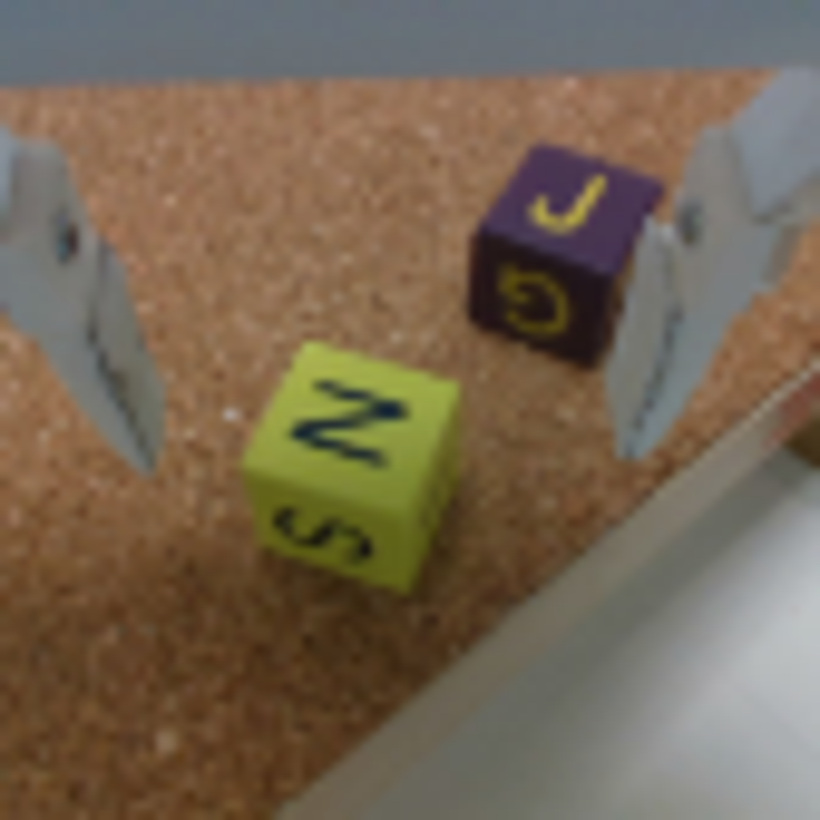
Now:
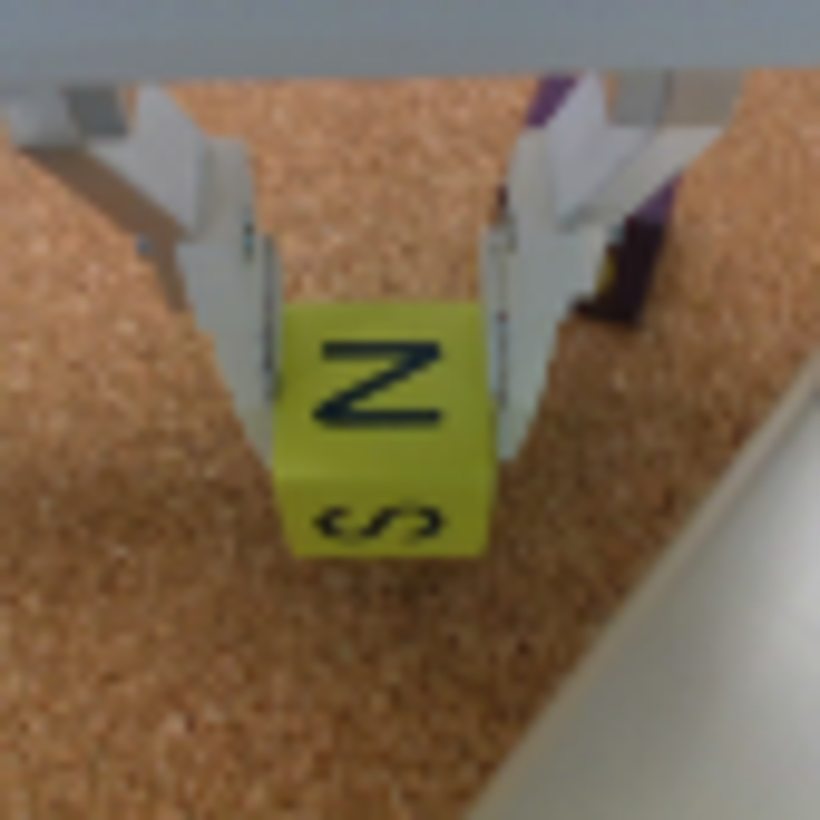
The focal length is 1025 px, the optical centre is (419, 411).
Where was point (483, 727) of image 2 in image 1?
[386, 677]
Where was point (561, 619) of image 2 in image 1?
[473, 600]
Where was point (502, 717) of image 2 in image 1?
[404, 672]
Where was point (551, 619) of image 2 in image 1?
[464, 599]
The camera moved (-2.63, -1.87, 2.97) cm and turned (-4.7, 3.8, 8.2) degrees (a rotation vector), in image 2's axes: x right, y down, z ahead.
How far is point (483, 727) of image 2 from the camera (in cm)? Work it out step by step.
In image 1: (386, 677)
Lens distortion: small
Without the rotation = (386, 677) rotated by (4.7, -3.8, -8.2) degrees = (351, 597)
Shift in x = 351 - 483 = -132 px
Pixels from centre = 351 - 419 = -68 px
Depth = (focal length * move right - pixels from centre * move ahead) / shift = (1025 * (-2.63) - (-68) * 2.97) / (-132) = (-2695.75 - (-201.96)) / (-132) = -2493.79 / (-132) = 18.9 cm
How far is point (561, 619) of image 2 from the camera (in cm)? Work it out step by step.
In image 1: (473, 600)
Lens distortion: small
Without the rotation = (473, 600) rotated by (4.7, -3.8, -8.2) degrees = (425, 509)
Shift in x = 425 - 561 = -136 px
Pixels from centre = 425 - 419 = 6 px
Depth = (focal length * move right - pixels from centre * move ahead) / shift = (1025 * (-2.63) - 6 * 2.97) / (-136) = (-2695.75 - 17.82) / (-136) = -2713.57 / (-136) = 20.0 cm
